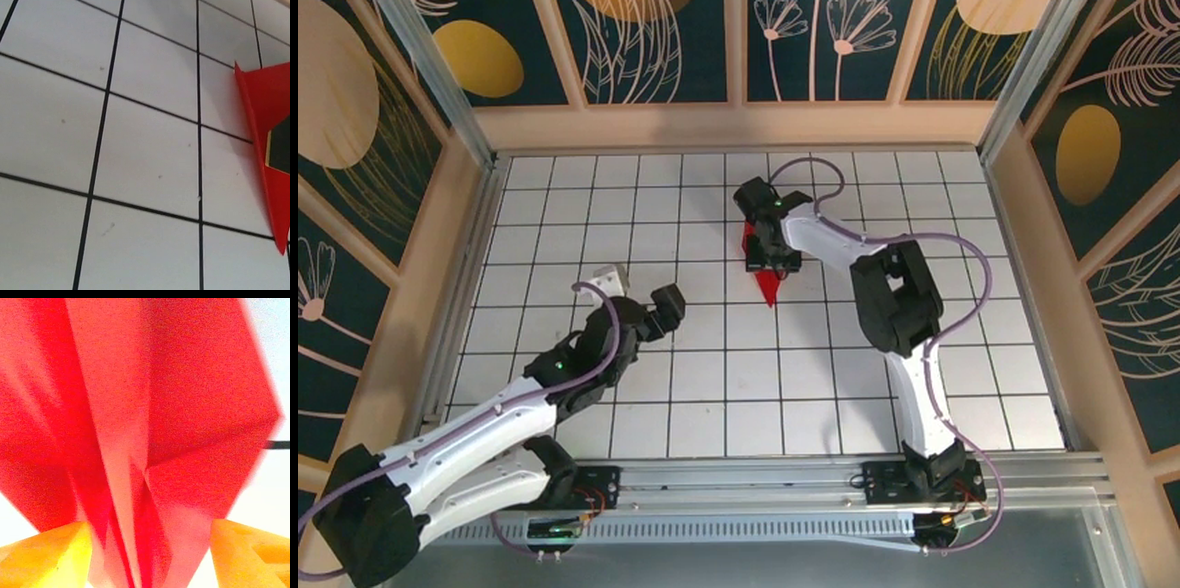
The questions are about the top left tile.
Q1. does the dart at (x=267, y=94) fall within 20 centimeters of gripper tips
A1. No.

